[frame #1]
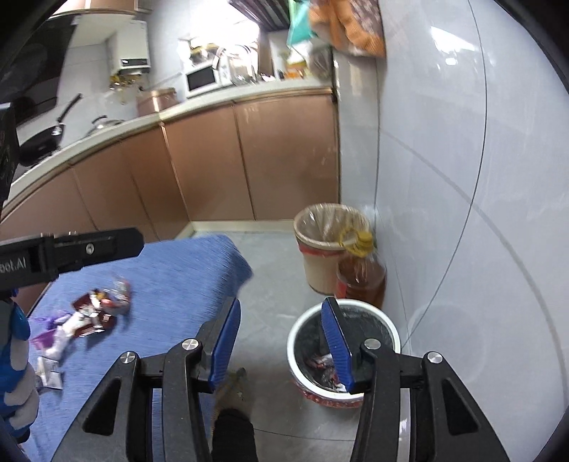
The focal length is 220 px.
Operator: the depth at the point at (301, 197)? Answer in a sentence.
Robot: As far as I can tell, the point at (301, 197) is 105.5 centimetres from the camera.
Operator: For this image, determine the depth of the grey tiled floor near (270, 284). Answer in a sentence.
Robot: The distance from the camera to the grey tiled floor near (270, 284) is 92.8 centimetres.
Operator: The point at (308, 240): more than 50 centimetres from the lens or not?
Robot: Yes.
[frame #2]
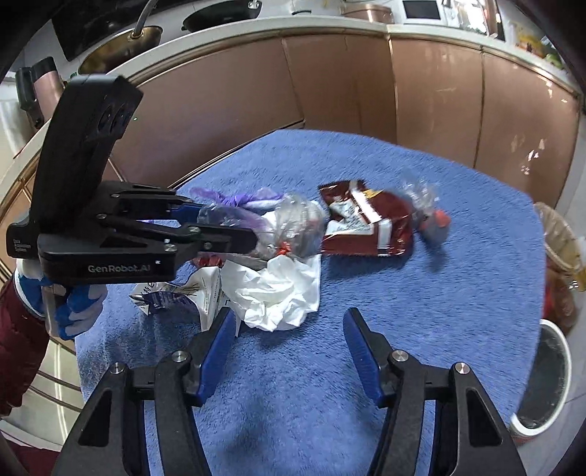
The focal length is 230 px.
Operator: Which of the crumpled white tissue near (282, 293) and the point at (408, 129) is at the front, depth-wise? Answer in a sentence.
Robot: Of the crumpled white tissue near (282, 293) and the point at (408, 129), the shallower in depth is the crumpled white tissue near (282, 293).
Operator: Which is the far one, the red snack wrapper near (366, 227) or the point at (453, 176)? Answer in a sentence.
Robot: Depth comparison of the red snack wrapper near (366, 227) and the point at (453, 176): the farther is the point at (453, 176).
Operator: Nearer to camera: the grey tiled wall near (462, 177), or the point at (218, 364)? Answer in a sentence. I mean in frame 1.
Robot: The grey tiled wall near (462, 177) and the point at (218, 364) differ in depth, and the closer of them is the point at (218, 364).
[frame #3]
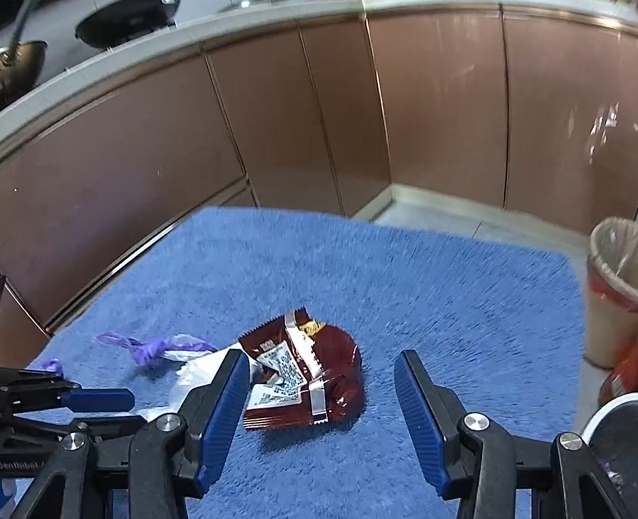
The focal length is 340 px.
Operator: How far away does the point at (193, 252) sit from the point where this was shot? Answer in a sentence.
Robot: Along the camera's viewing axis, the point at (193, 252) is 45.7 centimetres out.
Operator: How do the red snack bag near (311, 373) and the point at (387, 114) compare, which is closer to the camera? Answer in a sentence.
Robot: The red snack bag near (311, 373) and the point at (387, 114) differ in depth, and the closer of them is the red snack bag near (311, 373).
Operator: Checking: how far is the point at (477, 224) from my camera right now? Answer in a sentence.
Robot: The point at (477, 224) is at a depth of 107.9 centimetres.
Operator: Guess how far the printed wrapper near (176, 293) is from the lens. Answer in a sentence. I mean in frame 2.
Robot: The printed wrapper near (176, 293) is at a depth of 17.6 centimetres.
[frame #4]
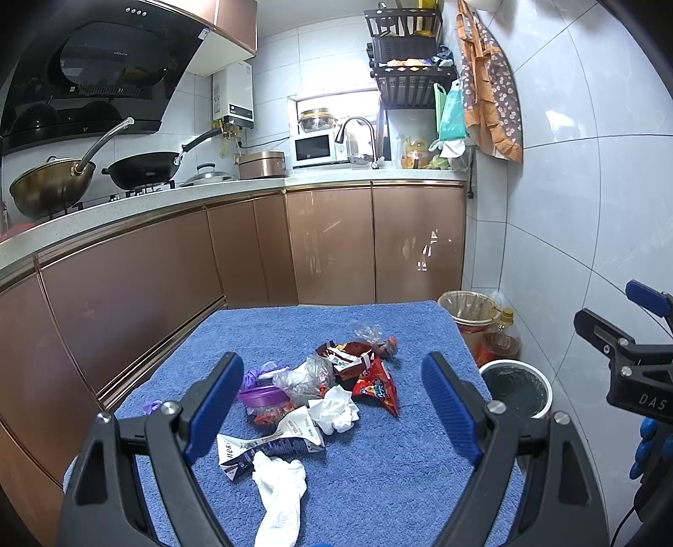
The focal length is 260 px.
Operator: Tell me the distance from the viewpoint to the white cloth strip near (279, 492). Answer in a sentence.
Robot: The white cloth strip near (279, 492) is at a depth of 18.2 centimetres.
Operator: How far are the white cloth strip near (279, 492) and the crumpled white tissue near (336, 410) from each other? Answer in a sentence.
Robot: distance from the white cloth strip near (279, 492) to the crumpled white tissue near (336, 410) is roughly 12.1 centimetres
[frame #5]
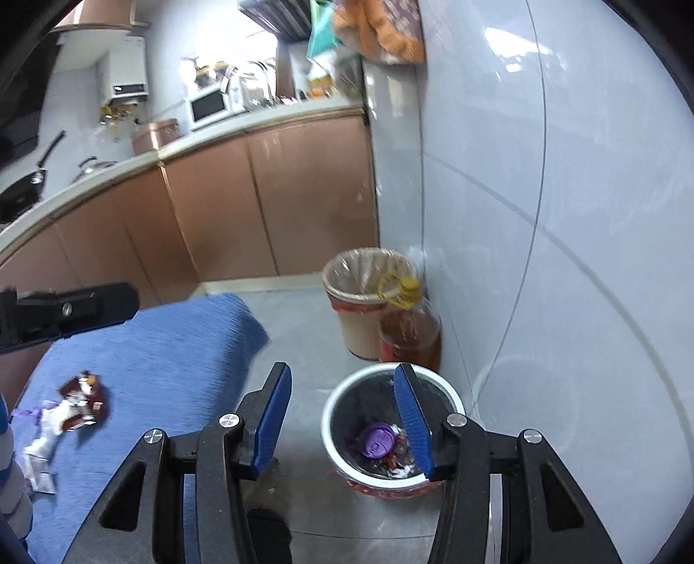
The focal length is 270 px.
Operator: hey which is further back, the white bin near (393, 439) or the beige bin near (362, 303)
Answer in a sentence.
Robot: In terms of distance to the camera, between the white bin near (393, 439) and the beige bin near (362, 303) the larger belongs to the beige bin.
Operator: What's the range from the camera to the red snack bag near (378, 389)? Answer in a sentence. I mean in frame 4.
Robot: The estimated depth of the red snack bag near (378, 389) from the camera is 31.9 centimetres.
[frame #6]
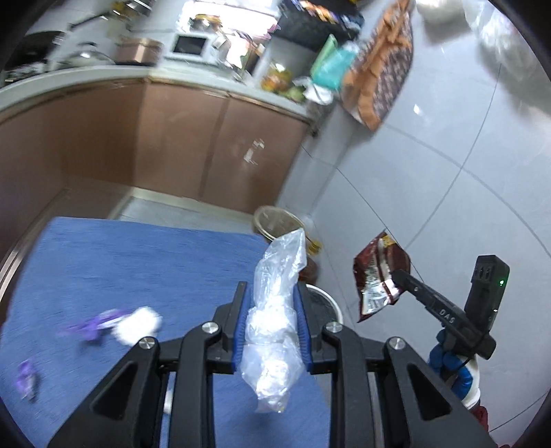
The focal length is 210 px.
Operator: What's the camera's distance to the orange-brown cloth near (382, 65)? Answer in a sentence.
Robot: Relative to the camera, the orange-brown cloth near (382, 65) sits at a depth of 56.5 centimetres.
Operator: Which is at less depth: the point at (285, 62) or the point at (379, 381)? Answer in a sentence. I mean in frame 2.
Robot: Looking at the point at (285, 62) and the point at (379, 381), the camera sits closer to the point at (379, 381).
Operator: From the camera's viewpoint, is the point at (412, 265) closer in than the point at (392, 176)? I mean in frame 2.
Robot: Yes.
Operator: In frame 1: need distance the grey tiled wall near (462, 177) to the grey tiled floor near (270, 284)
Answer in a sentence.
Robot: The direct distance between the grey tiled wall near (462, 177) and the grey tiled floor near (270, 284) works out to 82.4 centimetres.
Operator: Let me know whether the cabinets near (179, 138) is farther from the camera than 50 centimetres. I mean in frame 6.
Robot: Yes.
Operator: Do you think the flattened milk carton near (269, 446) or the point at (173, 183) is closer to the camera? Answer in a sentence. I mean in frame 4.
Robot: Comparing the flattened milk carton near (269, 446) with the point at (173, 183), the nearer to the camera is the flattened milk carton near (269, 446).
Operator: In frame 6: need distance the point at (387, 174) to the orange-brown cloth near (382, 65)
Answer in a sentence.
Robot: The segment joining the point at (387, 174) and the orange-brown cloth near (382, 65) has a length of 47.6 centimetres.
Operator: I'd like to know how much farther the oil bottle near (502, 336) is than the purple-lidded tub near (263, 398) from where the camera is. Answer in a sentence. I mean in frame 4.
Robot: Relative to the purple-lidded tub near (263, 398), the oil bottle near (502, 336) is further back by 46.7 centimetres.
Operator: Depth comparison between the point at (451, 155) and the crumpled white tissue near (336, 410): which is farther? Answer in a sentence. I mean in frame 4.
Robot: Seen from the camera, of the point at (451, 155) and the crumpled white tissue near (336, 410) the further one is the point at (451, 155).
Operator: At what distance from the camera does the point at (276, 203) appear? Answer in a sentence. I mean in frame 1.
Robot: Looking through the camera, the point at (276, 203) is about 110.3 centimetres away.
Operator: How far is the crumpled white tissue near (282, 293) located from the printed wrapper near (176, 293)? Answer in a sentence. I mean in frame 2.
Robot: Between the crumpled white tissue near (282, 293) and the printed wrapper near (176, 293), the distance is 9.8 centimetres.
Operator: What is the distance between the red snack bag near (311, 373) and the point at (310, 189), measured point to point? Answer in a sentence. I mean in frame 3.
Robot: The point at (310, 189) lies at a distance from the red snack bag near (311, 373) of about 75.4 centimetres.
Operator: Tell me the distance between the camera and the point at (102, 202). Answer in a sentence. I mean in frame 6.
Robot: The point at (102, 202) has a depth from the camera of 71.8 centimetres.
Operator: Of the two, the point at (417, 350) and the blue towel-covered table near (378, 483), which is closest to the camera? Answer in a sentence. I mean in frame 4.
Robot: Measured from the camera, the closer of the point at (417, 350) and the blue towel-covered table near (378, 483) is the blue towel-covered table near (378, 483).
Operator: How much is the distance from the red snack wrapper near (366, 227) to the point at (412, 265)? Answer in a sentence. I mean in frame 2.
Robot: The actual distance between the red snack wrapper near (366, 227) and the point at (412, 265) is close to 5.5 centimetres.
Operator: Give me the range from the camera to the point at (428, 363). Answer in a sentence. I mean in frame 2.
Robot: Relative to the camera, the point at (428, 363) sits at a depth of 12.3 centimetres.
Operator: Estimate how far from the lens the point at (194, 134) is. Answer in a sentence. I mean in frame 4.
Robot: The camera is separated from the point at (194, 134) by 118.5 centimetres.
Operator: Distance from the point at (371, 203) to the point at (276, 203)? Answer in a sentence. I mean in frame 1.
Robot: The straight-line distance between the point at (276, 203) and the point at (371, 203) is 48.7 centimetres.
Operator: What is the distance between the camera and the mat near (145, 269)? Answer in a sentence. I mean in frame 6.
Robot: As far as I can tell, the mat near (145, 269) is 34.3 centimetres from the camera.
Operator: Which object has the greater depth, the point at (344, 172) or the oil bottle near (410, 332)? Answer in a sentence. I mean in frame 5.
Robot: Of the pair the point at (344, 172) and the oil bottle near (410, 332), the one farther out is the point at (344, 172).
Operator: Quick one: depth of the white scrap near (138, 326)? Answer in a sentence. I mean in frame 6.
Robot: The white scrap near (138, 326) is at a depth of 25.0 centimetres.
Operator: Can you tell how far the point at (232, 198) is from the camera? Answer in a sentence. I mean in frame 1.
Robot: From the lens, the point at (232, 198) is about 113.5 centimetres away.
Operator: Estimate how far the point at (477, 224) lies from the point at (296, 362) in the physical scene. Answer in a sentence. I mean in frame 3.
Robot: As the crow flies, the point at (296, 362) to the point at (477, 224) is 102.2 centimetres.
